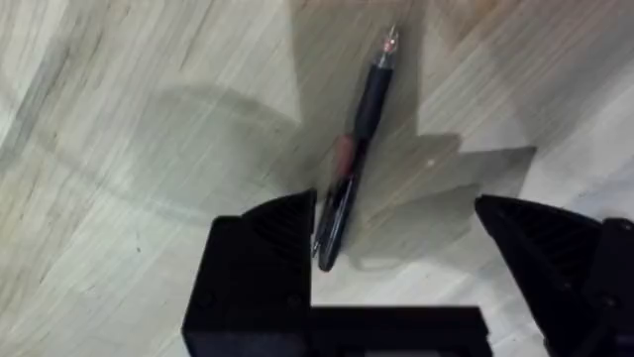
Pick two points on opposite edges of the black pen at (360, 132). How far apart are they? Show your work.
True span ≈ 13.9 cm
Opposite edges: (319, 267), (394, 25)
Span in the image = sqrt((394 - 319)^2 + (267 - 25)^2) = 253 px
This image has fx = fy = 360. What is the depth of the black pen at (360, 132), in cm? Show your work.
Distance from the camera = focal length * true span / span in the image = 360 * 13.9 / 253 = 19.8 cm
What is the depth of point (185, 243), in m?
0.210
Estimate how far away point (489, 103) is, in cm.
18.5
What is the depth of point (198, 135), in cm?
17.6
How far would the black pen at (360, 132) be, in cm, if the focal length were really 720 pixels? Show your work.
Distance from the camera = focal length * true span / span in the image = 720 * 13.9 / 253 = 39.6 cm
